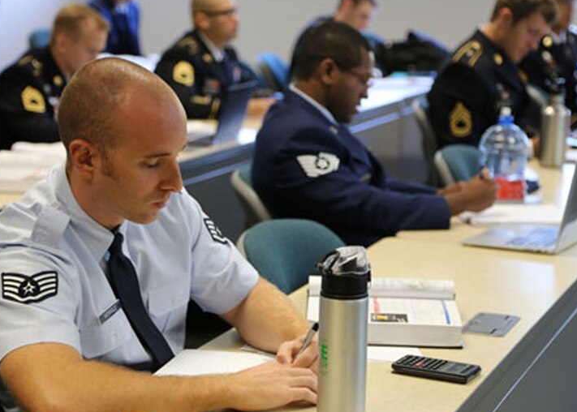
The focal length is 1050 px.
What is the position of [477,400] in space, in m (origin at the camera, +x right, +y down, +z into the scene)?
(0.32, 0.33, 1.77)

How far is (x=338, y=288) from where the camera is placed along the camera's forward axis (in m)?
1.47

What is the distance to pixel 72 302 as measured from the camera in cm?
171

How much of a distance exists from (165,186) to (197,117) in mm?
3118

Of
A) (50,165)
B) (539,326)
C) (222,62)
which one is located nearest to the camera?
(539,326)

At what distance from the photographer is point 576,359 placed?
2.60 meters

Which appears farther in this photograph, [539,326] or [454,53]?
[454,53]

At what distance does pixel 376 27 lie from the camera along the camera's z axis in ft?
31.3

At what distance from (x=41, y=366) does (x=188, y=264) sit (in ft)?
1.74

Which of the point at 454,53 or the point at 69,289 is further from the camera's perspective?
the point at 454,53

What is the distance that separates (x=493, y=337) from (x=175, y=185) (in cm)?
71

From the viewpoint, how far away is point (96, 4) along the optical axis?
328 inches

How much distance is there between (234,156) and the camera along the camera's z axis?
4.22 metres

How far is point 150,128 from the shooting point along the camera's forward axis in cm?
171

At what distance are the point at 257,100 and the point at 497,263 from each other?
9.35 feet

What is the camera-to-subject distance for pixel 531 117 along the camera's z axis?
5059 millimetres

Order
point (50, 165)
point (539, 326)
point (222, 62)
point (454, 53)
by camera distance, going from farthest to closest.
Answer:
point (222, 62) → point (454, 53) → point (50, 165) → point (539, 326)

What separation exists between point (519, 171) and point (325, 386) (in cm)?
248

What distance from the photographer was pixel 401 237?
297cm

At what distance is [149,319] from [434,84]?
9.80ft

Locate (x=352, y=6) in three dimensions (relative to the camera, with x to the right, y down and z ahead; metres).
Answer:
(0.47, -1.46, 7.65)

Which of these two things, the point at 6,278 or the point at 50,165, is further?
the point at 50,165

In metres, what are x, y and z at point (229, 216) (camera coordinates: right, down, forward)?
(-0.23, 0.04, 4.15)
